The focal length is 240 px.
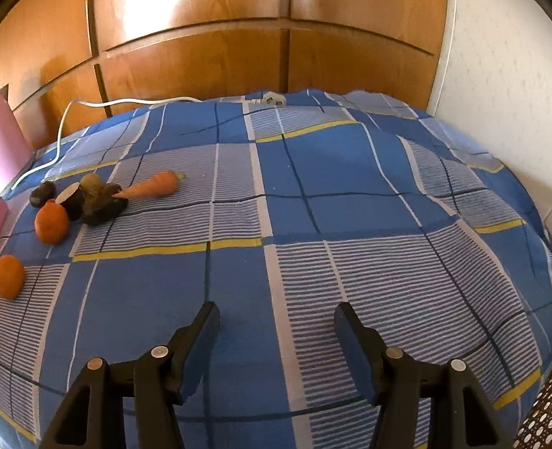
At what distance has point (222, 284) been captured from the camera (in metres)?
0.136

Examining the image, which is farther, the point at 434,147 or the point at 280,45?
the point at 280,45

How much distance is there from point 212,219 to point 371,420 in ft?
0.556

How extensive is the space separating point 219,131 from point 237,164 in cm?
9.0

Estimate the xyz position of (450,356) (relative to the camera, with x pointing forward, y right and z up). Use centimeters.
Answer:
(9.6, 10.7, -7.7)

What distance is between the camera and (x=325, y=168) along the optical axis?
23.2 cm

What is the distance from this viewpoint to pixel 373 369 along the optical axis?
0.061 metres

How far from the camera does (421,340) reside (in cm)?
10.7

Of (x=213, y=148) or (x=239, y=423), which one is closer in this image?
(x=239, y=423)

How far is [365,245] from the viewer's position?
0.162m

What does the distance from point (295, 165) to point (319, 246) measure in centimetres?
10.6

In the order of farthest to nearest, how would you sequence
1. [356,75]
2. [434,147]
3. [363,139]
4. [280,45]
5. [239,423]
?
[356,75]
[280,45]
[434,147]
[363,139]
[239,423]

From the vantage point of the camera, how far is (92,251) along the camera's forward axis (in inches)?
5.93

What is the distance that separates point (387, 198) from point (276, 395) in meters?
0.187

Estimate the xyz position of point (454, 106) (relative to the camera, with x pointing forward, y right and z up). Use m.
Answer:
(0.395, 0.434, 0.302)

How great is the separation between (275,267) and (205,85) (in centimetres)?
43.2

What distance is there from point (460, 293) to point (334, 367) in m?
0.112

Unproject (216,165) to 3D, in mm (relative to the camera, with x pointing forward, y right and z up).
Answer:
(232, -62, 61)

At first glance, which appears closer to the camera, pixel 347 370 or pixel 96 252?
pixel 347 370

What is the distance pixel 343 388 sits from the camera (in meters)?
0.091

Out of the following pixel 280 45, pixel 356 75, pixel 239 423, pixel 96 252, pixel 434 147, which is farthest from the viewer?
pixel 356 75

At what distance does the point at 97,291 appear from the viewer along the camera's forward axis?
12.5 centimetres

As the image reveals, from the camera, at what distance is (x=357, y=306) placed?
127 millimetres
